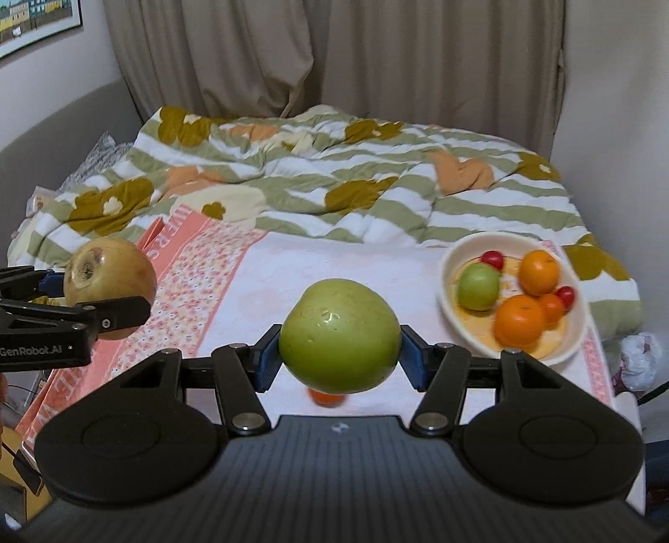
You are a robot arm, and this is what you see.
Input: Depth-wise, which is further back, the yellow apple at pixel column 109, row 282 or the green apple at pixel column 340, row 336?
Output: The yellow apple.
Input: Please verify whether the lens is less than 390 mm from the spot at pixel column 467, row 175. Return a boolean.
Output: False
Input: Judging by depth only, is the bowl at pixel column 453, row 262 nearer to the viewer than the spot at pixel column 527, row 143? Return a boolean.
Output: True
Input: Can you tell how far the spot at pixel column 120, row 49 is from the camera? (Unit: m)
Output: Around 1.044 m.
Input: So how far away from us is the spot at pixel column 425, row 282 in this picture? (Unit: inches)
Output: Around 14.6 in.
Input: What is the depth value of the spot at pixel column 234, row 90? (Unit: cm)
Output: Around 122.4 cm.
